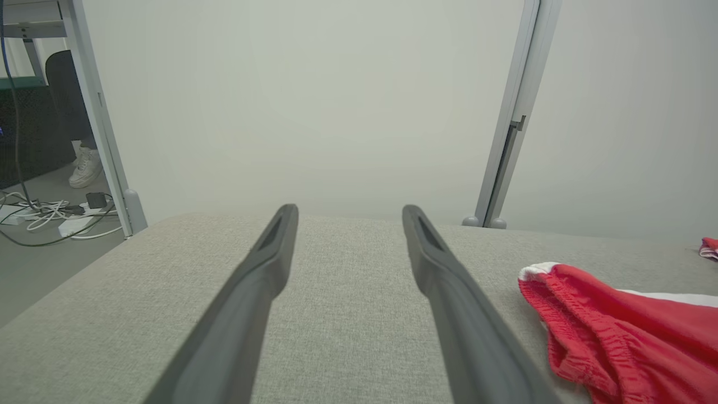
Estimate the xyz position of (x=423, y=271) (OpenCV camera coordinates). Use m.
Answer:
(0.019, 0.022, 0.080)

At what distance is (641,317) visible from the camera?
0.676 ft

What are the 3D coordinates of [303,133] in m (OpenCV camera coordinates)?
(-0.137, -0.152, 0.685)

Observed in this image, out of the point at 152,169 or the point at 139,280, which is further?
the point at 152,169

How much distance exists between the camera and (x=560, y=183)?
2.211 ft

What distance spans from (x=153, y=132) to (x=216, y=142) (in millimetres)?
178

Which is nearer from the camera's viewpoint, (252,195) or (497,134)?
(497,134)

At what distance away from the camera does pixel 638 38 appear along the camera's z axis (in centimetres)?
52.7

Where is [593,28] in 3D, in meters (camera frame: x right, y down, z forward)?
(0.474, -0.336, 0.531)

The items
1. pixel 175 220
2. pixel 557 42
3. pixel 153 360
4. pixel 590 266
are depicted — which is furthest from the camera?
pixel 557 42

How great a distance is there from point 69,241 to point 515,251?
5.093 ft

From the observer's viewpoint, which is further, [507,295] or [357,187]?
[357,187]

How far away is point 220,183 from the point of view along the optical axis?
0.769 m

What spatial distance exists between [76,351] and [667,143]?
41.68 inches

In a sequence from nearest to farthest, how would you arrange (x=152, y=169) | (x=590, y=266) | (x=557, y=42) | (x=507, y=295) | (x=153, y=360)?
(x=153, y=360) < (x=507, y=295) < (x=590, y=266) < (x=557, y=42) < (x=152, y=169)

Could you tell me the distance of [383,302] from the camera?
27.1cm

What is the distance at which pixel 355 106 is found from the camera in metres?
0.645

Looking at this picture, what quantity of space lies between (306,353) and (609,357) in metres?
0.217

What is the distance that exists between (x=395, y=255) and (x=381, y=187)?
39.2cm

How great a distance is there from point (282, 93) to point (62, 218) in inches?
49.97

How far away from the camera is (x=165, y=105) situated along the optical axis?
687mm

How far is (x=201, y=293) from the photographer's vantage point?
11.00 inches

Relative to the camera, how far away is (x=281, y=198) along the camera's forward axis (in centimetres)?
76.5
